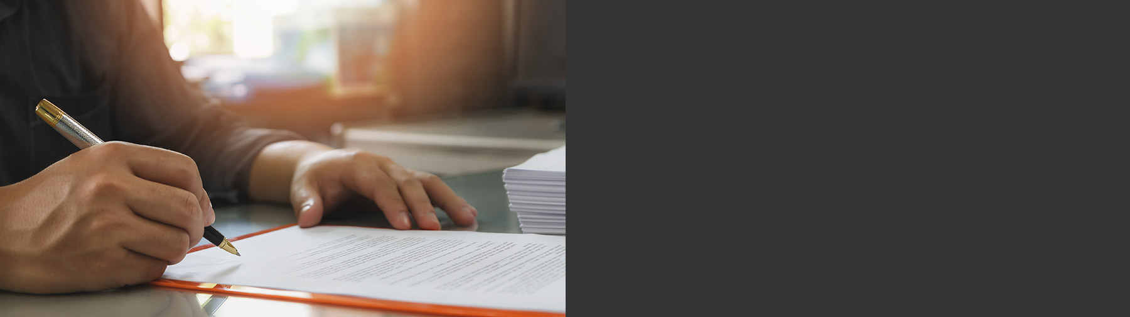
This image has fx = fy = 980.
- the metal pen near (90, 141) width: 0.9 centimeters.
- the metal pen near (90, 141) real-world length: 13.3 centimeters.
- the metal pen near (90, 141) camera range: 53.0 centimeters.
